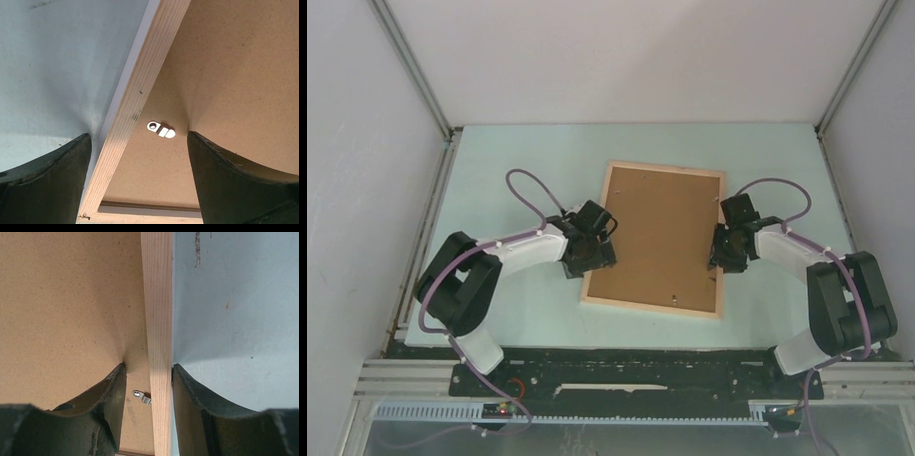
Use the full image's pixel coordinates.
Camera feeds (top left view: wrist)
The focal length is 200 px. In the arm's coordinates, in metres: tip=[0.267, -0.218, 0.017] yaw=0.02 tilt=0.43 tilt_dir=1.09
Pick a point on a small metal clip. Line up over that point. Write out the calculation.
Small metal clip: pixel (161, 129)
Where the gripper would land: (135, 129)
Gap right in the picture ≈ 0.022 m
Gap up in the picture ≈ -0.003 m
Picture right, in the arm's axes = (cos(yaw), sin(yaw)) = (cos(0.02), sin(0.02)) = (1.000, 0.020)
Picture up, in the arm's axes = (-sin(yaw), cos(yaw)) = (-0.020, 1.000)
Move = gap right * picture right + gap up * picture up = 0.022 * (1.000, 0.020) + (-0.003) * (-0.020, 1.000) = (0.022, -0.003) m
Goal = tip + move = (0.267, -0.218) + (0.022, -0.003) = (0.289, -0.221) m
Length of the move = sqrt(0.022^2 + (-0.003)^2) = 0.022 m
Lined up already (within 0.02 m)? 0.022 >= 0.02, so no
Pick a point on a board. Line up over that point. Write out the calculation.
Board: pixel (244, 70)
Where the gripper would land: (135, 129)
Gap right in the picture ≈ 0.085 m
Gap up in the picture ≈ 0.042 m
Picture right, in the arm's axes = (cos(yaw), sin(yaw)) = (cos(0.02), sin(0.02)) = (1.000, 0.020)
Picture up, in the arm's axes = (-sin(yaw), cos(yaw)) = (-0.020, 1.000)
Move = gap right * picture right + gap up * picture up = 0.085 * (1.000, 0.020) + 0.042 * (-0.020, 1.000) = (0.084, 0.044) m
Goal = tip + move = (0.267, -0.218) + (0.084, 0.044) = (0.351, -0.174) m
Length of the move = sqrt(0.084^2 + 0.044^2) = 0.095 m
Lined up already (within 0.02 m)? 0.095 >= 0.02, so no
